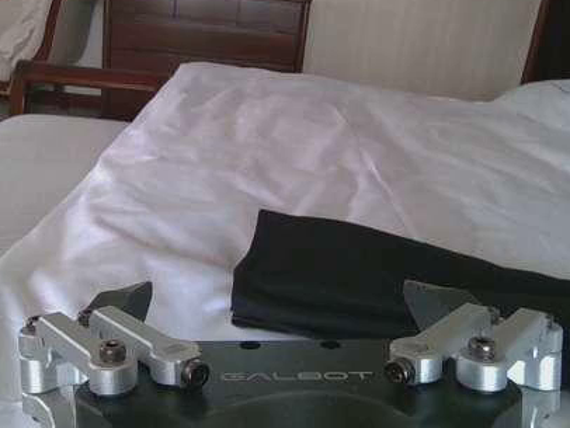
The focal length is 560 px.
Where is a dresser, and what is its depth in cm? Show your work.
Location: (164, 21)
Edges: (104, 19), (305, 40)
Apparent size = √((305 − 104)² + (40 − 19)²) = 202 px
Real size ≈ 114.2 cm
Depth = focal length × real size / apparent size = 560 × 114.2 / 202 = 316.6 cm
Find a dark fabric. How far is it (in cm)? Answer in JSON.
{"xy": [323, 278], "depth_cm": 48.1}
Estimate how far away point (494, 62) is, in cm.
371.8
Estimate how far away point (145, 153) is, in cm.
85.6
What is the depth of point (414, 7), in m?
3.600
